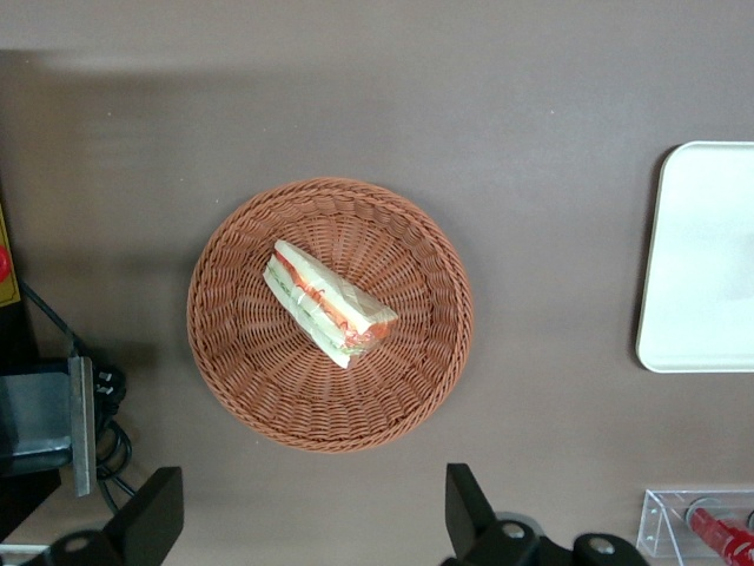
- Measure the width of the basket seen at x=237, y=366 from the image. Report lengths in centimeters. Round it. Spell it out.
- twenty-nine centimetres
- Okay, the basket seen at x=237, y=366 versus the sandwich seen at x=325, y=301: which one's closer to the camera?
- the sandwich
